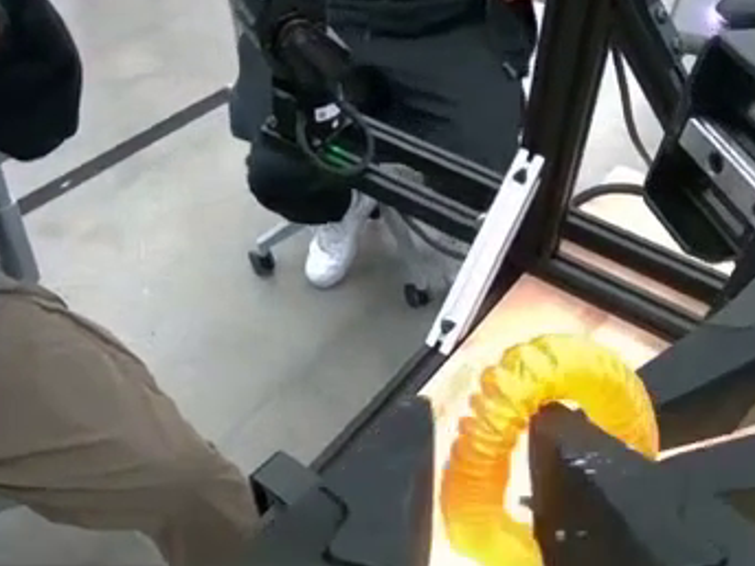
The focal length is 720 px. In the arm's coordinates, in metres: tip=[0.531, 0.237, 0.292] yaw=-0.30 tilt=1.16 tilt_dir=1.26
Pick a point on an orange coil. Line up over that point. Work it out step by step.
Orange coil: pixel (558, 367)
Where the gripper would land: (482, 442)
Error right in the image ≈ 0.012 m
Error up in the image ≈ 0.009 m
Image right, in the arm's axes = (cos(yaw), sin(yaw)) = (cos(-0.30), sin(-0.30)) = (0.955, -0.296)
Image up, in the arm's axes = (-sin(yaw), cos(yaw)) = (0.296, 0.955)
Move = error right × image right + error up × image up = 0.012 × (0.955, -0.296) + 0.009 × (0.296, 0.955) = (0.014, 0.005) m
Goal = tip + move = (0.531, 0.237) + (0.014, 0.005) = (0.545, 0.242) m
Distance to move = √(0.014² + 0.005²) = 0.015 m
Lined up before moving (within 0.02 m)? 0.015 < 0.02, so yes
